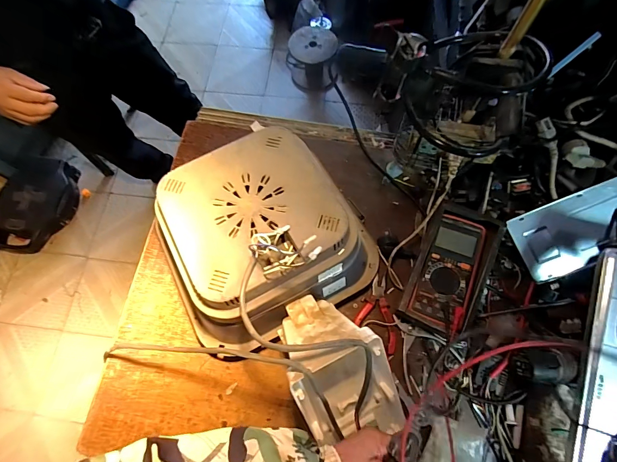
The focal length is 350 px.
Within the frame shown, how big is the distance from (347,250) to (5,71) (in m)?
0.638

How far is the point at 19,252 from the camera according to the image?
4.238 feet

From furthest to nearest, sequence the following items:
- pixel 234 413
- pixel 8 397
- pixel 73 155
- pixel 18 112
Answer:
pixel 73 155 → pixel 8 397 → pixel 18 112 → pixel 234 413

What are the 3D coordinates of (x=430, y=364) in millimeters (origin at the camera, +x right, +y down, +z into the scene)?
(190, 208, 540)

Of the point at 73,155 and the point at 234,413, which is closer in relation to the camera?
the point at 234,413

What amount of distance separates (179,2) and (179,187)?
1.777 m

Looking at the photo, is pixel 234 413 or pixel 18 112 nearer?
pixel 234 413

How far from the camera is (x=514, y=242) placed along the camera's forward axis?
0.562 m

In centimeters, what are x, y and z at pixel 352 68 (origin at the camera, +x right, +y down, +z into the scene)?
(20.5, -75.2, 160.4)

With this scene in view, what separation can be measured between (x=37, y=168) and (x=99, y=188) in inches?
9.94

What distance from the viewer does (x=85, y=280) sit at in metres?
1.315

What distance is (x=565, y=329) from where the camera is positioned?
54.2cm

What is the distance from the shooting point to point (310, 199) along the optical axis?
1.586 feet

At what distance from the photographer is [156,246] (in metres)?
0.590

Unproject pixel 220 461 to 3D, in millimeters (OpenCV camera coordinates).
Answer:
(-83, 219, 329)

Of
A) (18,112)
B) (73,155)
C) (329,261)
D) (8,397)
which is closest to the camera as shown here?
(329,261)

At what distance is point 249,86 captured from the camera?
5.341 feet

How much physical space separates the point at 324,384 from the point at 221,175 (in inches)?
12.85

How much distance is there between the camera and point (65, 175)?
4.406 ft

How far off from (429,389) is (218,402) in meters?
0.320

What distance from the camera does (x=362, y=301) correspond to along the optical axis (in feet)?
1.876

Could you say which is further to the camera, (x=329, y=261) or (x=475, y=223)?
(x=475, y=223)

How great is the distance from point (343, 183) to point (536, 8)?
35.9cm
